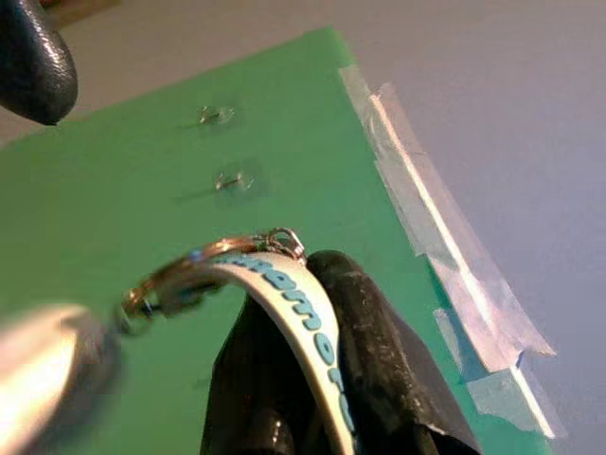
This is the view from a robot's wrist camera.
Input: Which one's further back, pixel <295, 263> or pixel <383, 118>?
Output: Pixel <383, 118>.
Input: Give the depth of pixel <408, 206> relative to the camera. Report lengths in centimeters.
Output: 37 cm.
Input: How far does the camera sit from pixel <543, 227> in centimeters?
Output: 34 cm.
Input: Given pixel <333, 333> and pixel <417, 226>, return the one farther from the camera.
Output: Pixel <417, 226>.
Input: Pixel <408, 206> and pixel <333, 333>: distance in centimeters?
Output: 33 cm.
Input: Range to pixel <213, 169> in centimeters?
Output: 46 cm.
